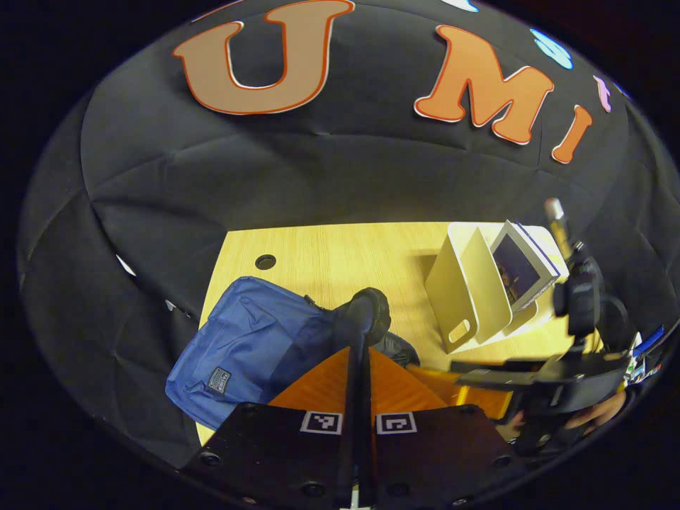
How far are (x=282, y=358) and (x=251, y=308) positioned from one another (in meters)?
0.109

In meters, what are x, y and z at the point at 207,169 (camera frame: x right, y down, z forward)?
(-0.303, -0.220, 0.416)

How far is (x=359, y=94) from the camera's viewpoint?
0.312 metres

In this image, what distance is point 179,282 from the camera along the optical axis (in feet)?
2.126

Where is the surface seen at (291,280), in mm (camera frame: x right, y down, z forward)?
(-117, 70, 531)

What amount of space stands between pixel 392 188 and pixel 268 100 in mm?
381

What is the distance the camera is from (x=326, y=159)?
45.6cm

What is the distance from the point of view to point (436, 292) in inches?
18.21

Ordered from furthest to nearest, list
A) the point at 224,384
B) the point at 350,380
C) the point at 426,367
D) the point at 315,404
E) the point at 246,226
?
the point at 246,226, the point at 426,367, the point at 224,384, the point at 350,380, the point at 315,404

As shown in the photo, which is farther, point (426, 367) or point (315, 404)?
point (426, 367)

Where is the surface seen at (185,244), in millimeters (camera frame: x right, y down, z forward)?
(-463, -38, 565)

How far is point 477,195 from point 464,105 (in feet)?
1.161

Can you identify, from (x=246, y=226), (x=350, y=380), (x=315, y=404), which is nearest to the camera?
(x=315, y=404)

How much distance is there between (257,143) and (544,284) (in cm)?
62.1

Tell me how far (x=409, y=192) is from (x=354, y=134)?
24.4cm

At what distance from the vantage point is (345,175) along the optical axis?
502 mm

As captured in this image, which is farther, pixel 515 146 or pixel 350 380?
pixel 515 146

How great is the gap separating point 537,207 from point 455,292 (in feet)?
2.114

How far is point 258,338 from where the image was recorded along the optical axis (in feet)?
1.083

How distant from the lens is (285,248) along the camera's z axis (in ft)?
1.979

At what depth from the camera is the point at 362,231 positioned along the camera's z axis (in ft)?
2.159

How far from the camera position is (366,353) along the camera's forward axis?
0.425 ft
